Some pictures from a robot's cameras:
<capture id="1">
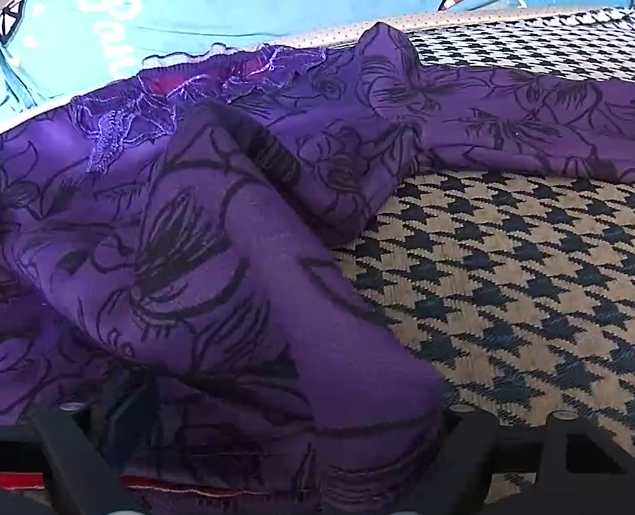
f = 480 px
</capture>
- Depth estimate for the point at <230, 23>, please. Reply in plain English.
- The photo places the point at <230, 23> at a depth of 0.49 meters.
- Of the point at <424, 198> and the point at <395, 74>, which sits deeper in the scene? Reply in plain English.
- Between the point at <424, 198> and the point at <395, 74>, the object deeper in the scene is the point at <395, 74>.
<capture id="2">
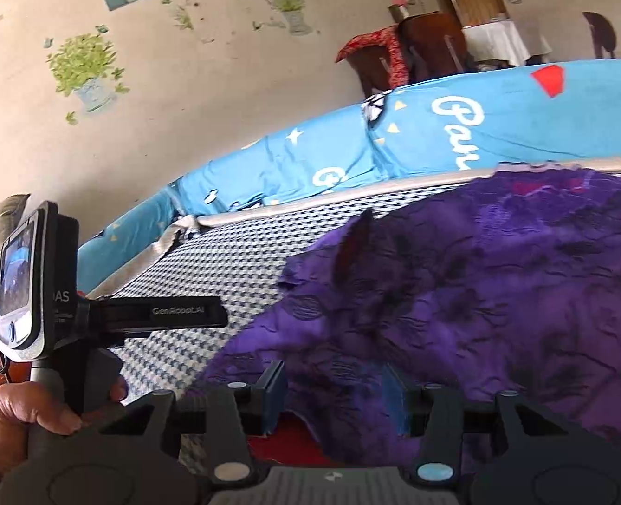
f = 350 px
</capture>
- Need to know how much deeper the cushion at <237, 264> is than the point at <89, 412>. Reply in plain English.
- The extra depth of the cushion at <237, 264> over the point at <89, 412> is 0.46 meters.
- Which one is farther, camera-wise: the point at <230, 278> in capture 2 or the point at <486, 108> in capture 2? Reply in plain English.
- Of the point at <230, 278> in capture 2 and the point at <486, 108> in capture 2, the camera is farther from the point at <230, 278> in capture 2.
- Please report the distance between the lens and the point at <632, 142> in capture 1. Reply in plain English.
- The camera is separated from the point at <632, 142> in capture 1 by 0.22 meters.
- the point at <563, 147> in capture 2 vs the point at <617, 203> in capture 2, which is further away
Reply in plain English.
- When the point at <563, 147> in capture 2 and the point at <617, 203> in capture 2 are compared by camera distance, the farther is the point at <563, 147> in capture 2.
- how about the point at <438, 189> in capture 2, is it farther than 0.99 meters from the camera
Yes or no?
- no
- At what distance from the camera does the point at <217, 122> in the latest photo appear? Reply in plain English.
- The z-distance from the camera to the point at <217, 122> in the latest photo is 1.54 meters.
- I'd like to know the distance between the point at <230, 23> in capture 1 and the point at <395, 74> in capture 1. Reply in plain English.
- The straight-line distance between the point at <230, 23> in capture 1 and the point at <395, 74> in capture 1 is 0.26 meters.
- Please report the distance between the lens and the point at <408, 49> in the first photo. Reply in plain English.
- The camera is separated from the point at <408, 49> in the first photo by 0.35 meters.
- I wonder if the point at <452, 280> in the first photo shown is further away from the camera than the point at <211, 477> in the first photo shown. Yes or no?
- yes
